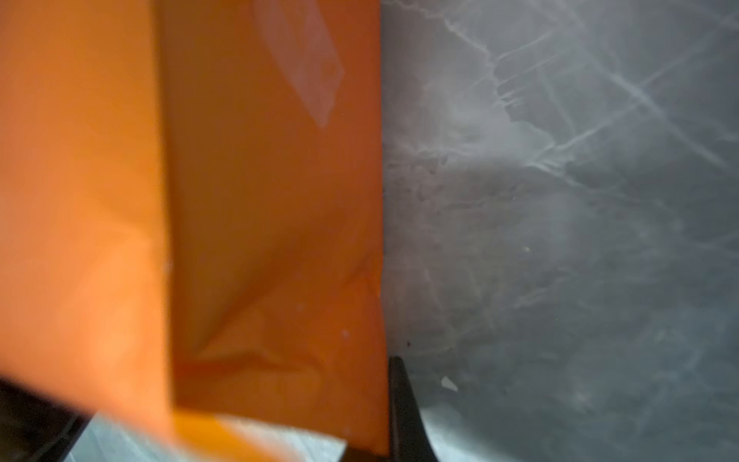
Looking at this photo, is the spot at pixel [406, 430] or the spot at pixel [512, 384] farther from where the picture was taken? The spot at pixel [512, 384].
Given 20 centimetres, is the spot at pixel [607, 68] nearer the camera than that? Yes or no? Yes.
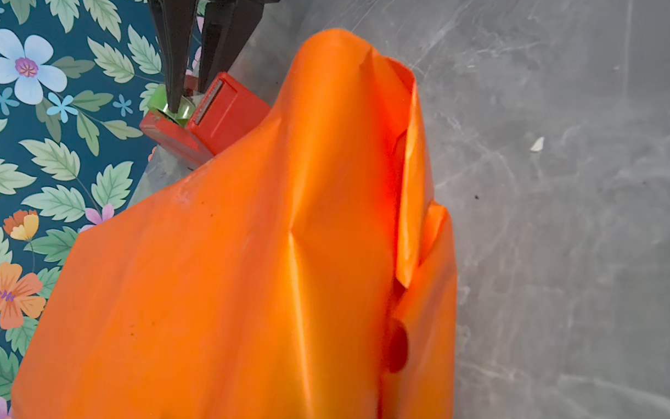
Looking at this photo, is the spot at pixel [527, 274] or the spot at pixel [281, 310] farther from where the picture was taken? The spot at pixel [527, 274].
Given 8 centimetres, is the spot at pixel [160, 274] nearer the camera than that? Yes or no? No.
